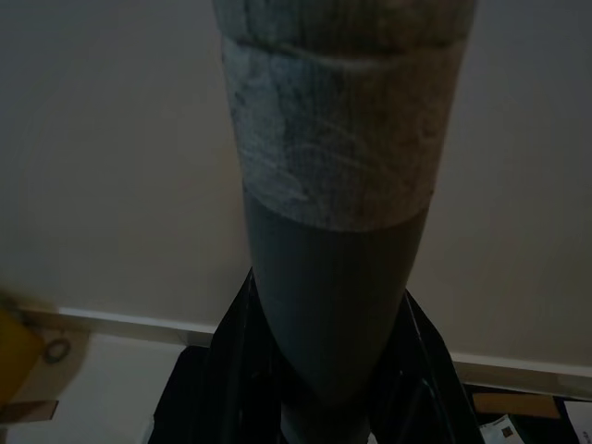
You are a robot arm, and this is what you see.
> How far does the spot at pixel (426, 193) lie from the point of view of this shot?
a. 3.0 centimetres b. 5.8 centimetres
b
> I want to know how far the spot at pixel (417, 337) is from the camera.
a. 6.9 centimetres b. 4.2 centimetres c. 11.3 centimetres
a
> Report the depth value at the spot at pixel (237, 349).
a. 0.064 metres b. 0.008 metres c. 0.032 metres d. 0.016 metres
a
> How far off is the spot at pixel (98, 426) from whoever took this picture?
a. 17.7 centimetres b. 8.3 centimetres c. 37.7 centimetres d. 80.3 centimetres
d
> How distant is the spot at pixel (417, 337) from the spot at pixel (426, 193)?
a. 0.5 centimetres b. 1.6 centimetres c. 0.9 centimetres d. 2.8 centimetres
d
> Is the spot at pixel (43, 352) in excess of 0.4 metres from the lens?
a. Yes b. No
a
